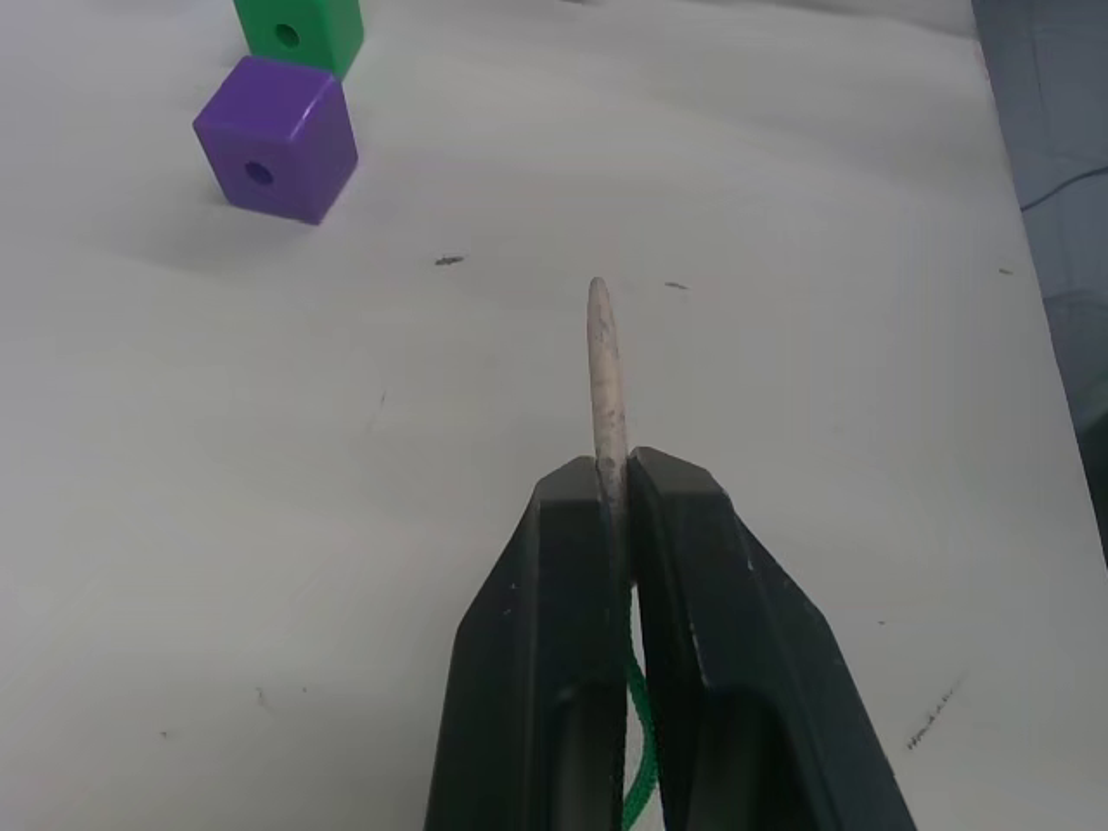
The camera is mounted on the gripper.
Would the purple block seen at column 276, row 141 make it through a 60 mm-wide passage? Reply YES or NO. YES
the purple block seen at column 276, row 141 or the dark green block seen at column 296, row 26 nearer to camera The purple block
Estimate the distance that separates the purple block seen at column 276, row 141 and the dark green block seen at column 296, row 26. 63 mm
